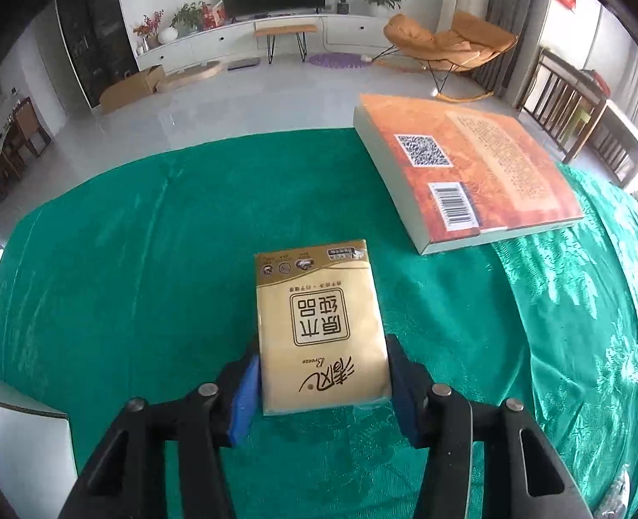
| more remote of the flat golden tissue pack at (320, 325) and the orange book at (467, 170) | orange book |
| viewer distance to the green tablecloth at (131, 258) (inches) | 5 |
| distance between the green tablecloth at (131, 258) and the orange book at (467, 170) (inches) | 9 |
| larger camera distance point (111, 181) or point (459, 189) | point (111, 181) |
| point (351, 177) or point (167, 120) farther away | point (167, 120) |
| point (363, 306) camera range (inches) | 4 |
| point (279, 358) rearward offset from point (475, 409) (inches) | 1 |
